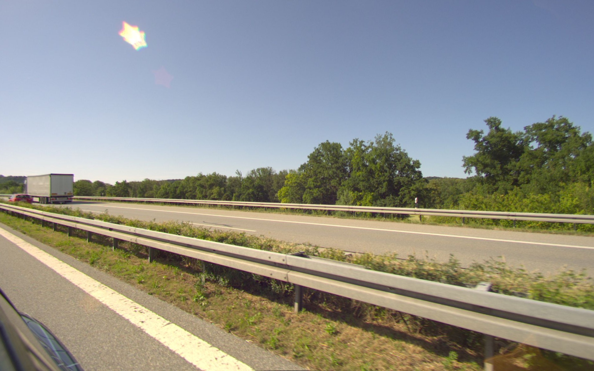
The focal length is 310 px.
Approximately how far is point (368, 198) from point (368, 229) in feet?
219

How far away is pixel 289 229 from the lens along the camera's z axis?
45.4 feet

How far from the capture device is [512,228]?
1285 cm

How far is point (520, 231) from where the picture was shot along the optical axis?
12.4 metres

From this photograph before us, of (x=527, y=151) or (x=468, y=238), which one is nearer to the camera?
(x=468, y=238)

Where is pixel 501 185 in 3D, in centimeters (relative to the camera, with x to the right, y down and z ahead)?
(3506, 21, 5183)

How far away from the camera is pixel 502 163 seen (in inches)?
2135

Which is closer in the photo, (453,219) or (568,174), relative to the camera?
(453,219)

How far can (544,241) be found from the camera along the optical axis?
993 cm

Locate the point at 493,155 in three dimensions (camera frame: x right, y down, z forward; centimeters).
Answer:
(3519, -485, 5397)

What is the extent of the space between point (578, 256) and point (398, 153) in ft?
246

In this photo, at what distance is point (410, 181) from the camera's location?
2864 inches

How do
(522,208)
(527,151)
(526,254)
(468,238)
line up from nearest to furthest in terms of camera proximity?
(526,254) → (468,238) → (522,208) → (527,151)

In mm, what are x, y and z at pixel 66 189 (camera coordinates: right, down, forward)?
(-28976, 606, 39648)

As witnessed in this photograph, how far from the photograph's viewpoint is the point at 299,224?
16.0 meters

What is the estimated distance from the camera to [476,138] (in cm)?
5315

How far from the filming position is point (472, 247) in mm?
9187

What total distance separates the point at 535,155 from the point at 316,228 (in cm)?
4929

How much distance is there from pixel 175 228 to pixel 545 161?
55387 mm

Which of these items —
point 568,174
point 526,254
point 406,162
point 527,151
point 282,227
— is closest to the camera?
point 526,254

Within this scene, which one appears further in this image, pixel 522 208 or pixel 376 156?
pixel 376 156

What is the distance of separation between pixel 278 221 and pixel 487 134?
52.5m

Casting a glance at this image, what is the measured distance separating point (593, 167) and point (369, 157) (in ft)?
151
